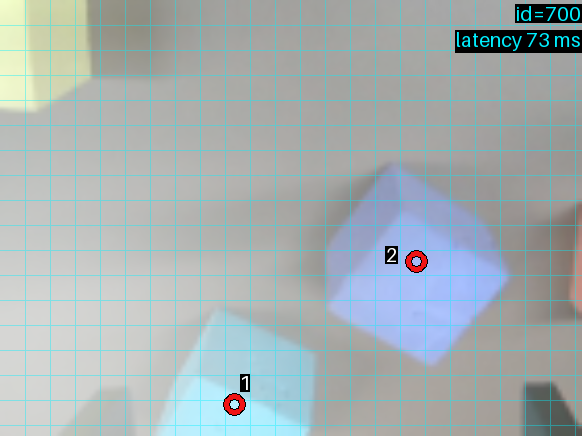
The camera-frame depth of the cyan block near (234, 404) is 31 cm.
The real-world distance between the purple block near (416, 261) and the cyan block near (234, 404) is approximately 11 cm.
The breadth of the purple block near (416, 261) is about 8 cm.
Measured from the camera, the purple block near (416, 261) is 29 cm away.
